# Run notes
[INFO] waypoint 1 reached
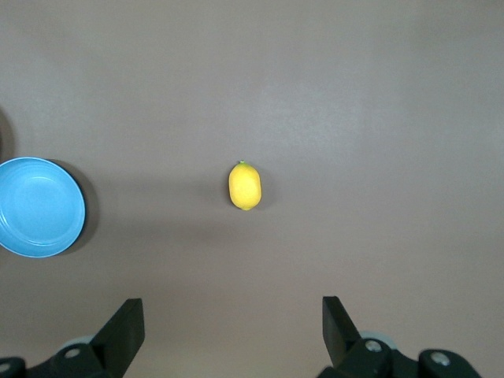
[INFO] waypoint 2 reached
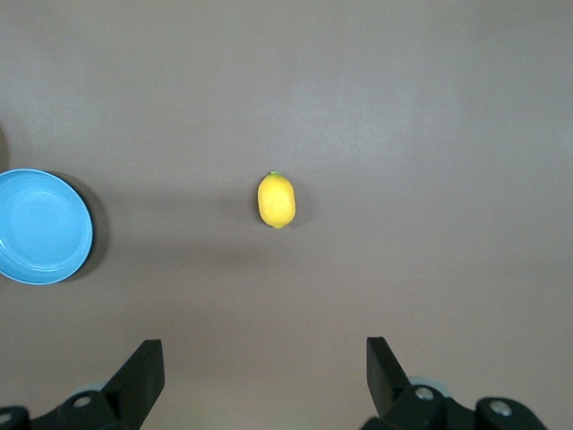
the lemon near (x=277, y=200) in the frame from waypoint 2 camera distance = 21.2 inches.
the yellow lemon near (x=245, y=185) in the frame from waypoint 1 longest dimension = 3.6 inches.
